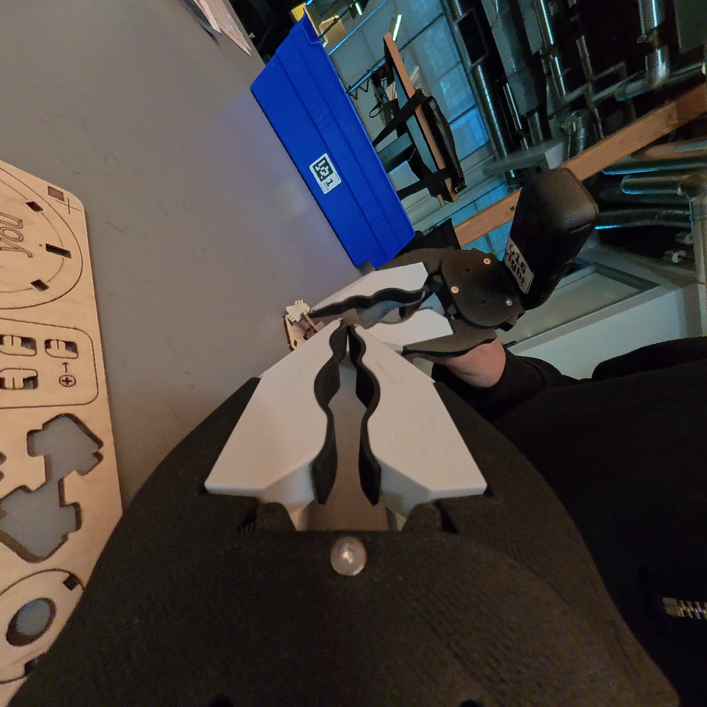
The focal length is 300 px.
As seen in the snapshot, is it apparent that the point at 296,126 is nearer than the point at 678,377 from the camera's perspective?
No

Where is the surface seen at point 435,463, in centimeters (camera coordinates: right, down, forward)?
(1.9, 2.6, 7.0)

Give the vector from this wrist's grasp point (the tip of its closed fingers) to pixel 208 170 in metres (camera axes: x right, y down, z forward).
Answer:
(-0.103, -0.115, 0.058)

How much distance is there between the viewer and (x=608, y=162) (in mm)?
2307

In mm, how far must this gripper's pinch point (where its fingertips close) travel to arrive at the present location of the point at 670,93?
3880

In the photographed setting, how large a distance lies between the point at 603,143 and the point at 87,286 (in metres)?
3.347

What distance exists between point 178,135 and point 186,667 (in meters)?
0.262

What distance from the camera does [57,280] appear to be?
9.6cm

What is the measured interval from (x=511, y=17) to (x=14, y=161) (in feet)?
19.233

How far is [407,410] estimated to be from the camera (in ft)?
0.277

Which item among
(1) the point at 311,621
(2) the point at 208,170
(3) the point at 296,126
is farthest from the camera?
(3) the point at 296,126

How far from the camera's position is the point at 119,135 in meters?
0.151

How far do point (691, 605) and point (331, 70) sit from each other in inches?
21.94

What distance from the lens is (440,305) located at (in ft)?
0.858

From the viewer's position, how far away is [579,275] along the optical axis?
357.6 cm

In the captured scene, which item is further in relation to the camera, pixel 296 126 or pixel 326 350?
pixel 296 126

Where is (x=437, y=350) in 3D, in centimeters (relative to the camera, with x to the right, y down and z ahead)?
(6.1, -0.2, 21.4)

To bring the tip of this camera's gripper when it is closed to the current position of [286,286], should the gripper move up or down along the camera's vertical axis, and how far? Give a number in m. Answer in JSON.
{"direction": "up", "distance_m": 0.040}

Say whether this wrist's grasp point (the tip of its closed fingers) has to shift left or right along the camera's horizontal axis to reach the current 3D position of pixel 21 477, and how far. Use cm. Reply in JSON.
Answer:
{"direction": "left", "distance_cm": 7.9}

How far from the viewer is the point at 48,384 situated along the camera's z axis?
83 mm

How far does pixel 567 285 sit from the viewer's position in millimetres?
3624

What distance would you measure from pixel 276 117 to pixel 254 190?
0.210 m

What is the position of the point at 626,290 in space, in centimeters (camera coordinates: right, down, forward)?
(277.6, -64.3, 302.0)

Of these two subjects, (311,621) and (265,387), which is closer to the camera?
(311,621)

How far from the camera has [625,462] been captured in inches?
9.26

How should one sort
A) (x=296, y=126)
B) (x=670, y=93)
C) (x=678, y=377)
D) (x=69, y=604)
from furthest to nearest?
(x=670, y=93) → (x=296, y=126) → (x=678, y=377) → (x=69, y=604)

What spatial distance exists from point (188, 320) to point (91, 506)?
0.082m
